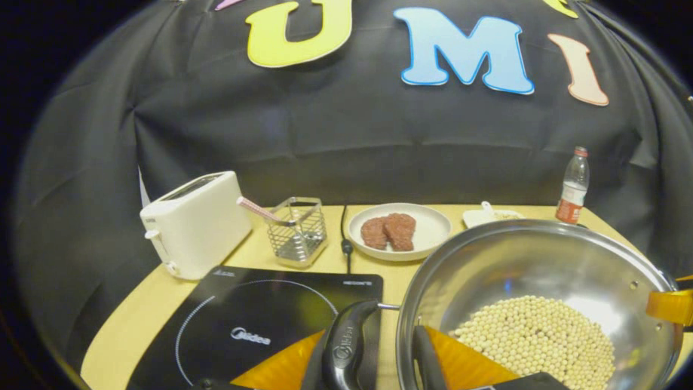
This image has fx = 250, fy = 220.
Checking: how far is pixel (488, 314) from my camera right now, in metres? Approximately 0.173 metres.
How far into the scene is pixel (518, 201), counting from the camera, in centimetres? Approximately 57.6 centimetres.
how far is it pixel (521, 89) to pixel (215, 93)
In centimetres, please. Approximately 85.6 centimetres.
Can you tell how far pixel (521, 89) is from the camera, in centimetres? Approximately 46.0 centimetres.
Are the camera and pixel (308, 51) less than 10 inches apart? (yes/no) No.
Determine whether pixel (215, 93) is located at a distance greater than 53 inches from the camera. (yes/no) No.
